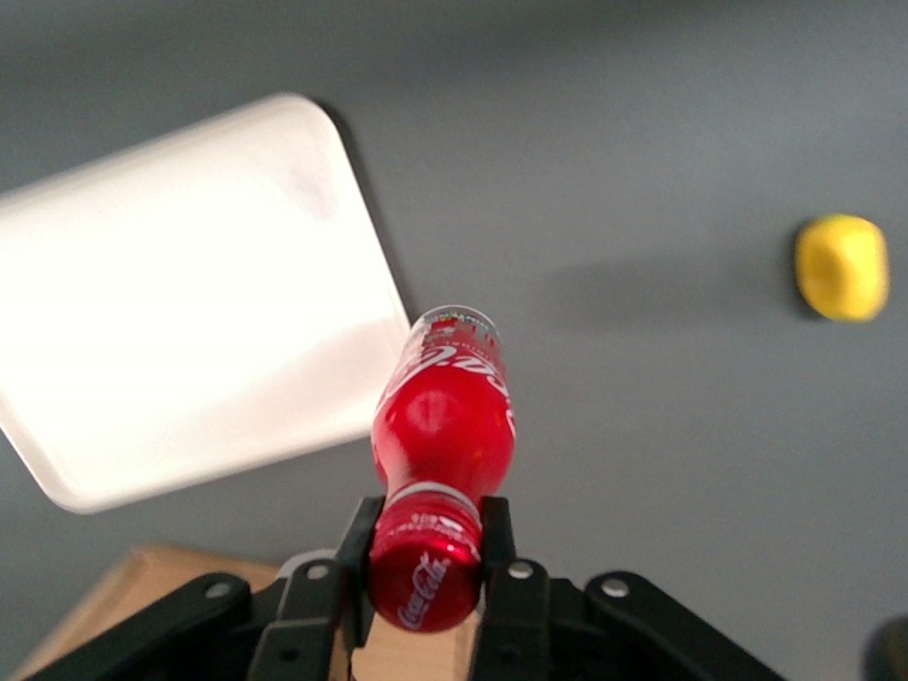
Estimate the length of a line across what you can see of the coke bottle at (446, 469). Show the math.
True size ~ 4.4 cm
Endpoints: (377, 468), (507, 471)
Size in the image = sqrt((507 - 377)**2 + (471 - 468)**2) = 130 px
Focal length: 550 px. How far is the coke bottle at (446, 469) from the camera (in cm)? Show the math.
Depth = focal length * true size / size in the image = 550 * 4.4 / 130 = 18.6 cm
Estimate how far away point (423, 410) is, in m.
0.177
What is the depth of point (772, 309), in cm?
44.2
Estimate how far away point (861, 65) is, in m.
0.382
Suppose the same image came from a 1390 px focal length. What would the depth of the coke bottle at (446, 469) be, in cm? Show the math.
Depth = focal length * true size / size in the image = 1390 * 4.4 / 130 = 47.0 cm
